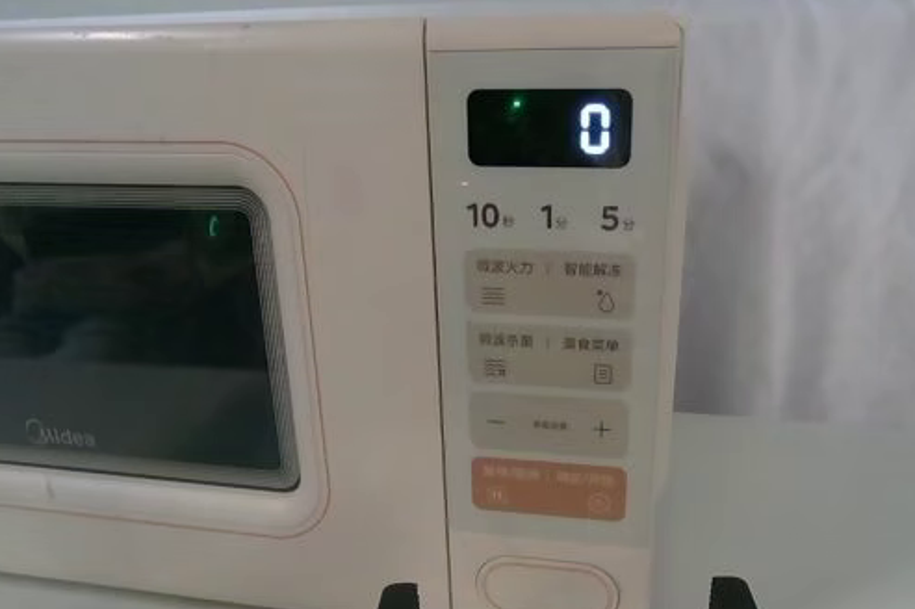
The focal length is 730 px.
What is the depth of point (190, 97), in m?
0.247
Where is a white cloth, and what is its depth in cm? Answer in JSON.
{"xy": [908, 216], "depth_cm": 55.8}
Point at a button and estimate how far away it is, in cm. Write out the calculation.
Pixel: (524, 587)
Edge pixels: (477, 581), (617, 597)
Size in pixels = sqrt((617 - 477)^2 + (597 - 581)^2) = 141 px
Real size: about 5.7 cm
Depth = focal length * real size / size in pixels = 730 * 5.7 / 141 = 29.5 cm
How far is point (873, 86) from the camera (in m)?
0.535
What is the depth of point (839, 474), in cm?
46.5
